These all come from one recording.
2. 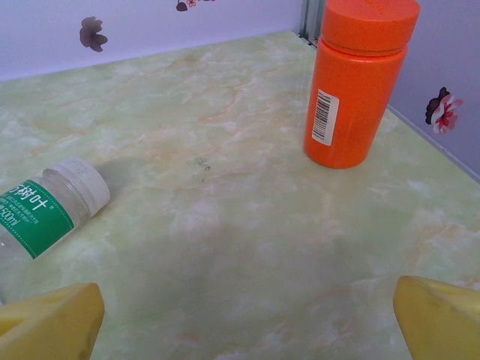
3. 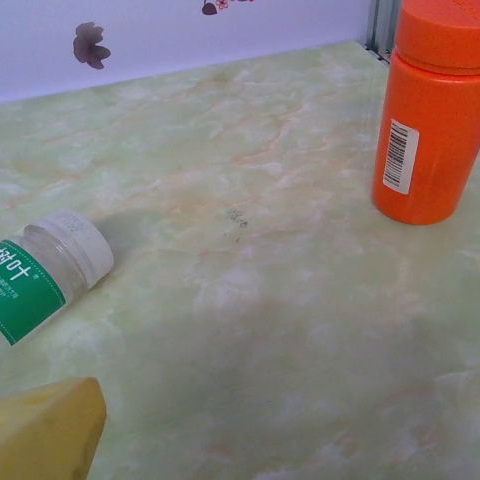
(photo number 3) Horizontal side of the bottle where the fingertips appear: left
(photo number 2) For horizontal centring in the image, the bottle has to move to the left.
